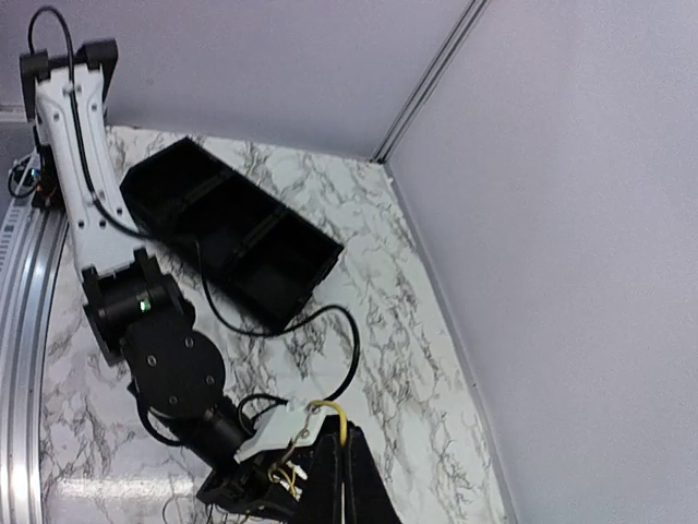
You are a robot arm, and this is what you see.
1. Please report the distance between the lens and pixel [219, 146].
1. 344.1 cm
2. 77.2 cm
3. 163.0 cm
2. 77.2 cm
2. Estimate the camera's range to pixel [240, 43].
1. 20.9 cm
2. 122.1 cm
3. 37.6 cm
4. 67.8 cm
4. 67.8 cm
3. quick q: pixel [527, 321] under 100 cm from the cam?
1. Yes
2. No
1. Yes
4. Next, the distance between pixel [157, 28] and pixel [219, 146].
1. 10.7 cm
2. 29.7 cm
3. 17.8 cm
2. 29.7 cm
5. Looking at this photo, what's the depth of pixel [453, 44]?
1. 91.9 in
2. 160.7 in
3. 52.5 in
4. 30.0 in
4. 30.0 in
